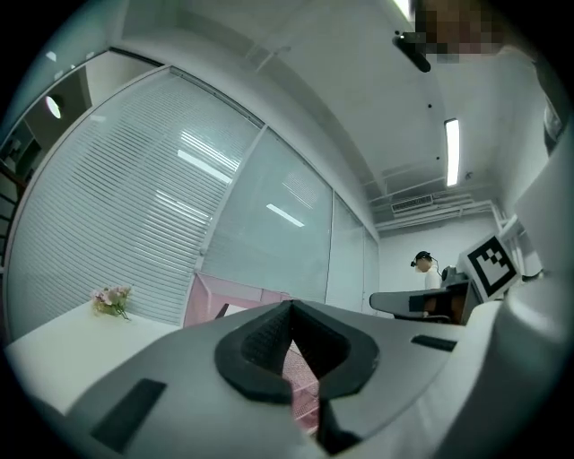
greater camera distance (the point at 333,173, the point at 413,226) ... The point at 413,226.
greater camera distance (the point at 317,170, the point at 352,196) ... The point at 352,196.
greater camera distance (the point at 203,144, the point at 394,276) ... The point at 394,276.
